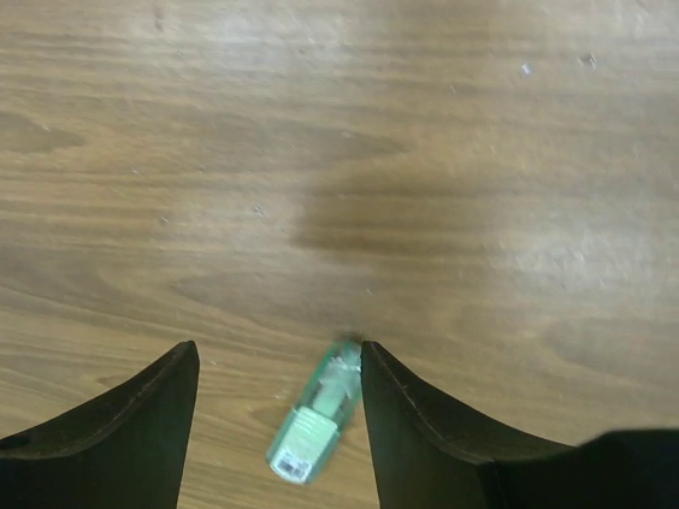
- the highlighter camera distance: 21 cm
